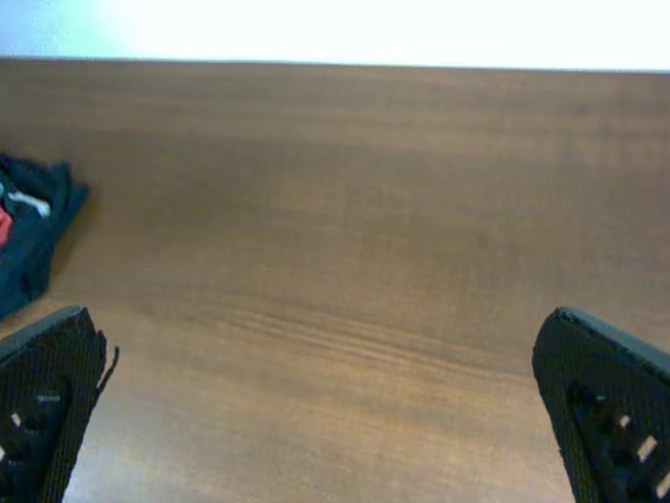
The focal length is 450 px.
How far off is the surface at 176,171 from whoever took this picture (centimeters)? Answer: I'd say 66.6cm.
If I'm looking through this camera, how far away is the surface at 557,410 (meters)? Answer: It's 0.096m away.
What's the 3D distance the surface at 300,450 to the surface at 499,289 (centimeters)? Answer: That's roughly 27.5cm.
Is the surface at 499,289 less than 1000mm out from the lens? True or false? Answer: True.
